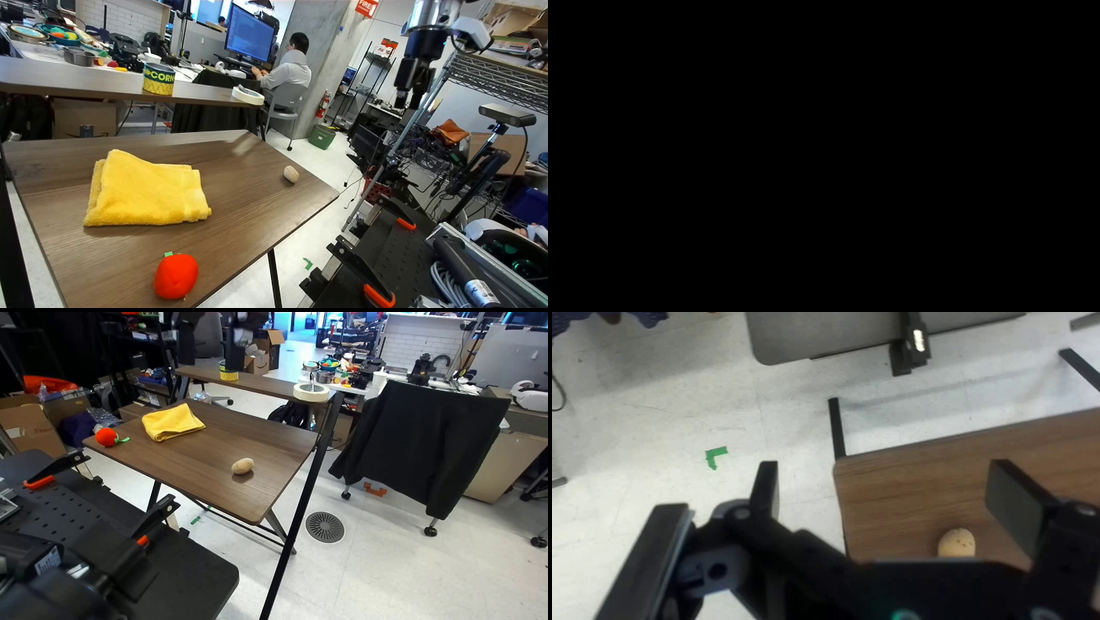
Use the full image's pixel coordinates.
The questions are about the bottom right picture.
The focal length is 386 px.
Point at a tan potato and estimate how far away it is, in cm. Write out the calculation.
Location: (957, 544)
Endpoints: (938, 543), (975, 542)
Span in pixels = √((975 − 938)² + (543 − 542)²) = 37 px
Physical span ≈ 4.1 cm
Depth = focal length × physical span ÷ span in pixels = 386 × 4.1 ÷ 37 = 42.8 cm
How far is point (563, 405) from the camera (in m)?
1.266
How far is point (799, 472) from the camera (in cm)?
122.5
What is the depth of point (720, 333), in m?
1.199
